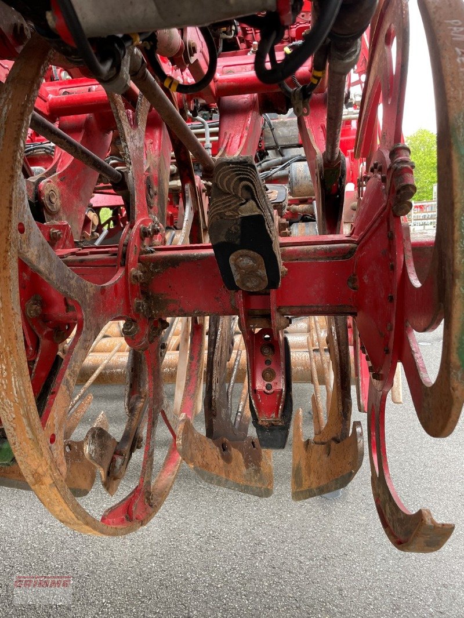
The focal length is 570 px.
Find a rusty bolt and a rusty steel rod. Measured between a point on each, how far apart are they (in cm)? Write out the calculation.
Rusty bolt: at (402, 179), depth ≈ 118.9 cm
Rusty steel rod: at (169, 113), depth ≈ 153.5 cm
Difference across the image ≈ 58.3 cm
Depth difference = 153.5 - 118.9 = 34.6 cm
Distance = sqrt(difference across the image^2 + depth difference^2) = sqrt(58.3^2 + 34.6^2) = 67.8 cm
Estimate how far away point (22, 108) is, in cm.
102.8
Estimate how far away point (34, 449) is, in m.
1.003
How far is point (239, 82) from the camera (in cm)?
196.0
